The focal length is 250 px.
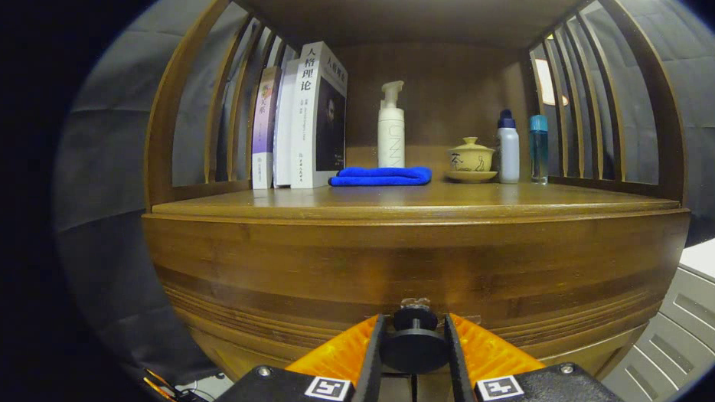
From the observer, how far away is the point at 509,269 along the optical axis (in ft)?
0.41

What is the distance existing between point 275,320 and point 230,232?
0.08 meters

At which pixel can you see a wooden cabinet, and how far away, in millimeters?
[415, 271], 138 millimeters

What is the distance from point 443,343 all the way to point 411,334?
1.8 centimetres

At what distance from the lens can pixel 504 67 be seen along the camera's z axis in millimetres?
401

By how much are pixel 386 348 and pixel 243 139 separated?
1.265 feet

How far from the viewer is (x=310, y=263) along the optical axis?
0.15 meters

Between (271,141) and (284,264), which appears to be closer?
(284,264)

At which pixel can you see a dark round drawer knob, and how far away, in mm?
(415, 344), 104 mm

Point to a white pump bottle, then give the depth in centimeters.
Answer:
(390,126), 37.6 centimeters

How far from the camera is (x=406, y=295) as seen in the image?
14.1 centimetres

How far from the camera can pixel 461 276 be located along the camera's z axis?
13.2 cm

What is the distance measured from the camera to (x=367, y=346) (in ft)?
0.33

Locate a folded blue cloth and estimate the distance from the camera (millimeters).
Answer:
(380,175), 346 millimeters

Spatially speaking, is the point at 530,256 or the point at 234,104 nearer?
the point at 530,256

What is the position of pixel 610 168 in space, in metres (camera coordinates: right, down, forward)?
(0.318, -0.056, 0.196)

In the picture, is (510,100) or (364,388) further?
(510,100)

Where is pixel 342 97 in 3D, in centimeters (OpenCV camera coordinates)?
(-3.8, -22.7, 44.8)

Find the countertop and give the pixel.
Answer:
[530,198]

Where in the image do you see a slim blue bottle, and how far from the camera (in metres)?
[540, 149], 0.338 metres

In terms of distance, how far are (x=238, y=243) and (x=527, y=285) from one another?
20.1cm

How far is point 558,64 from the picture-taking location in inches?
10.82

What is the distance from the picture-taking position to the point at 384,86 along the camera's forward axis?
1.236 feet
